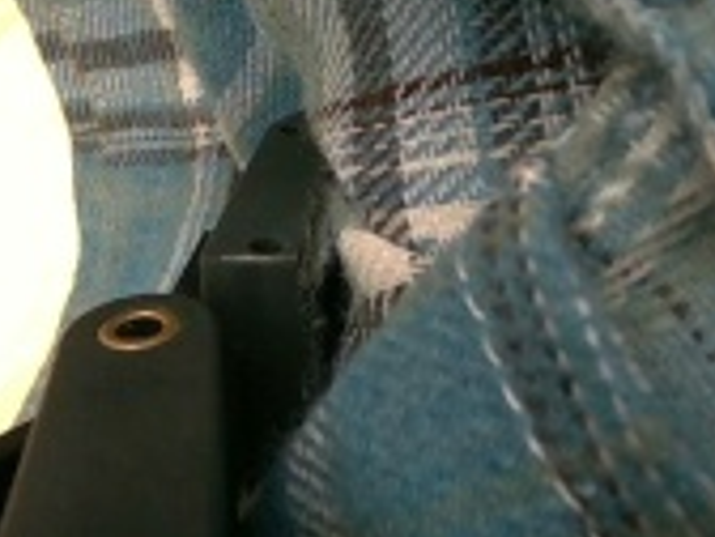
From the camera's point of view, is pixel (x=640, y=445) more than 0.04 meters away? Yes
From the camera's point of view, is pixel (x=146, y=151) more than 0.07 meters away? Yes
From the camera's point of view, is pixel (x=10, y=291) more than 0.47 meters away? No
